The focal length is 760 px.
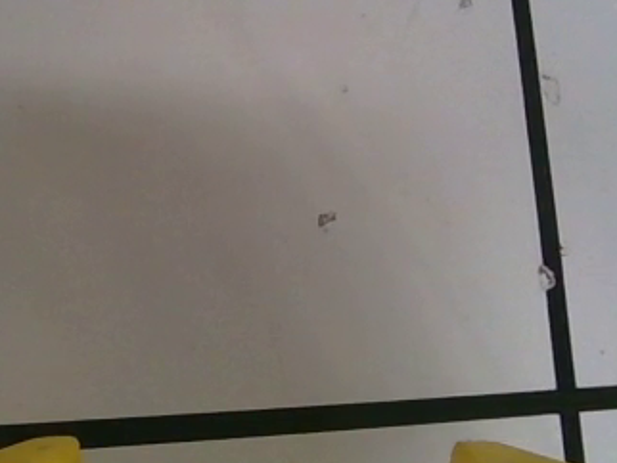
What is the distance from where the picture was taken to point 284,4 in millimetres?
128

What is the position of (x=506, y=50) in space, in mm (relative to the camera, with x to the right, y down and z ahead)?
(36, -33, 141)

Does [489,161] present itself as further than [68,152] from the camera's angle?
Yes

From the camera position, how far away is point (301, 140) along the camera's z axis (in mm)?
125

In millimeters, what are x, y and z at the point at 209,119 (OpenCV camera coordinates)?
(-16, -18, 121)

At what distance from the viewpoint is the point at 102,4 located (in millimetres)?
118

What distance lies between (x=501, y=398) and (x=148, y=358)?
0.193 feet

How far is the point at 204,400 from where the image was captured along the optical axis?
114 millimetres

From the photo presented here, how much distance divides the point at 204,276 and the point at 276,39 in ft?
0.138

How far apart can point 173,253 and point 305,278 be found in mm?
21

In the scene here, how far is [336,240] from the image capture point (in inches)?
4.90

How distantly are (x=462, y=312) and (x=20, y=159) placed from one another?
7.5 cm

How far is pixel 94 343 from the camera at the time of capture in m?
0.110

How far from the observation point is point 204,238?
0.385 ft

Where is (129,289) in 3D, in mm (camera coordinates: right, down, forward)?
(-27, 9, 113)

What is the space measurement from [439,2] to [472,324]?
0.058 metres

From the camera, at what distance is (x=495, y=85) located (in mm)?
139

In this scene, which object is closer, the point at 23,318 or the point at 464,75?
the point at 23,318

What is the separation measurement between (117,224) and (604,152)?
3.55 inches

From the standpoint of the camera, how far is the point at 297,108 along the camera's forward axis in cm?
12.6

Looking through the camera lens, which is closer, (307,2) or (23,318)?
(23,318)
